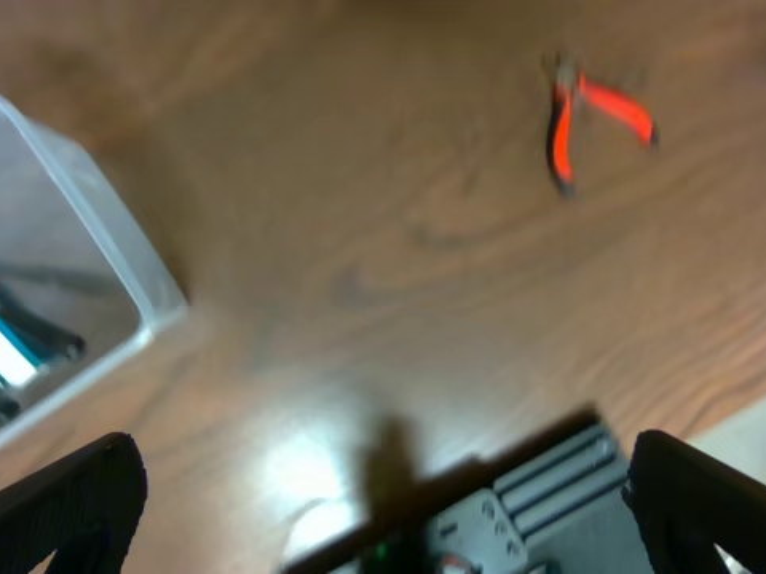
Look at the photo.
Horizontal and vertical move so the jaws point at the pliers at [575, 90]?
You'd go 6.1 inches right and 1.7 inches up.
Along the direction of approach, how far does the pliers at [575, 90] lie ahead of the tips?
Looks like 14.3 inches.
